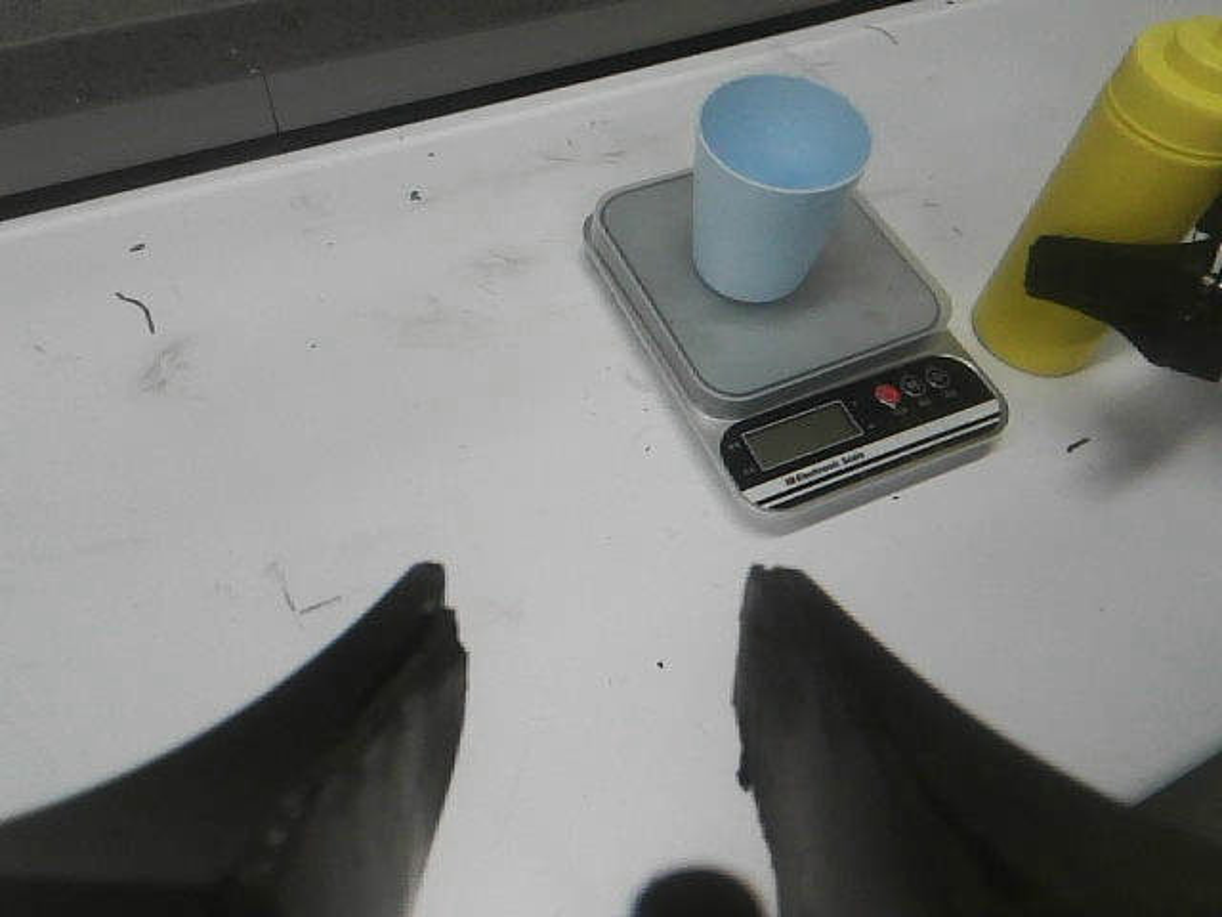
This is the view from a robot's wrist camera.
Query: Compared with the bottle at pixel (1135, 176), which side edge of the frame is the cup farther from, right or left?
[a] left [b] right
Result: [b]
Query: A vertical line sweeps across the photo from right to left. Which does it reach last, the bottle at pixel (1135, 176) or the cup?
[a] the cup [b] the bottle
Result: [a]
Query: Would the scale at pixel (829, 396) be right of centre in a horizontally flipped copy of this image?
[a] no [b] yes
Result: [a]
